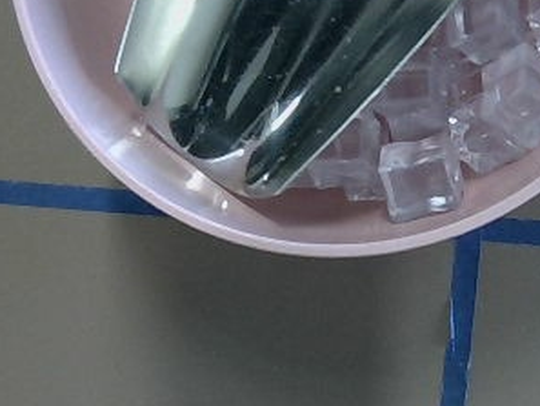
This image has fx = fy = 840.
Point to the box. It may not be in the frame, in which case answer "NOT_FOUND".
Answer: NOT_FOUND
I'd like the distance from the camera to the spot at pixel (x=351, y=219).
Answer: 28.7 cm
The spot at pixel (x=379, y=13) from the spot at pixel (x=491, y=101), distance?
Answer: 5.0 cm
